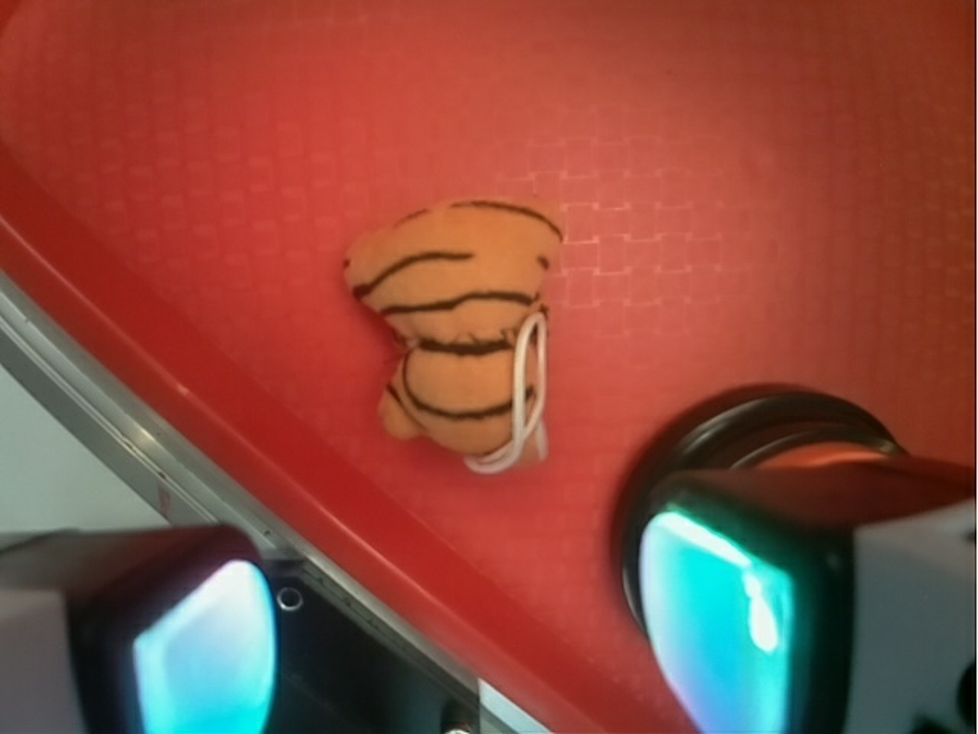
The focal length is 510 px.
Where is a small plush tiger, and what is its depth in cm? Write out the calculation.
Position in the image: (453, 276)
Edge pixels: (439, 444), (456, 201)
Span in pixels = sqrt((456 - 439)^2 + (444 - 201)^2) = 244 px
True span: about 5.1 cm
Distance from the camera = focal length * true span / span in pixels = 510 * 5.1 / 244 = 10.7 cm
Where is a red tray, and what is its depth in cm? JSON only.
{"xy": [755, 164], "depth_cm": 12.9}
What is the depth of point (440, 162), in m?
0.127
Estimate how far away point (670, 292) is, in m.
0.134
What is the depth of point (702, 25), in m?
0.124
